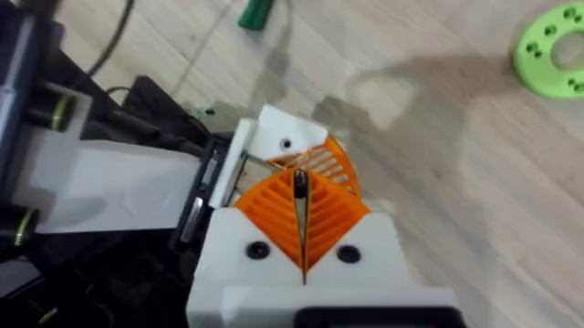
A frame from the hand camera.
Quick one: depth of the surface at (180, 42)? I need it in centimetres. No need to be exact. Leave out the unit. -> 44
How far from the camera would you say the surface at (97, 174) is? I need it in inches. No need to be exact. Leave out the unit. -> 8
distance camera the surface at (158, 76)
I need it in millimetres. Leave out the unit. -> 468
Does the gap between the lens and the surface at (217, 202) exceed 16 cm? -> Yes.
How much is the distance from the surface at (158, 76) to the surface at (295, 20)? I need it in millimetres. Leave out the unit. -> 212
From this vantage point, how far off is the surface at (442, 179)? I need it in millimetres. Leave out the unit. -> 383
